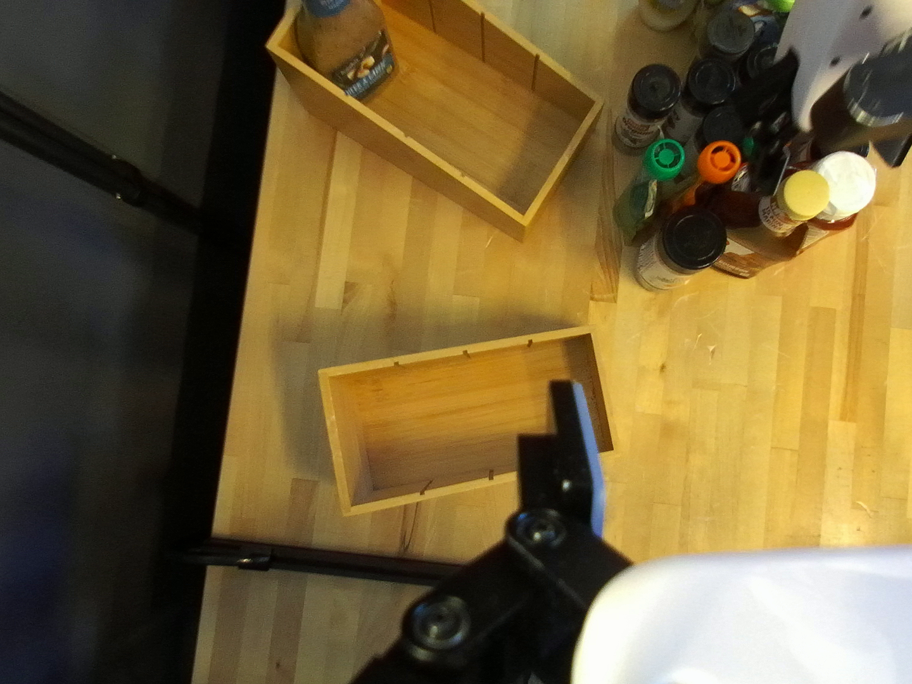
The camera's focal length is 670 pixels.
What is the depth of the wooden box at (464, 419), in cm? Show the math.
Real size ≈ 26.2 cm
Edge pixels: (330, 443), (603, 396)
Size in the image = √((603 - 330)² + (443 - 396)²) = 277 px
Distance from the camera = focal length · real size / size in the image = 670 · 26.2 / 277 = 63.4 cm
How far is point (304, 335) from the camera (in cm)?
68.6
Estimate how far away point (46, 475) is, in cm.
64.1
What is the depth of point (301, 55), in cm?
60.0
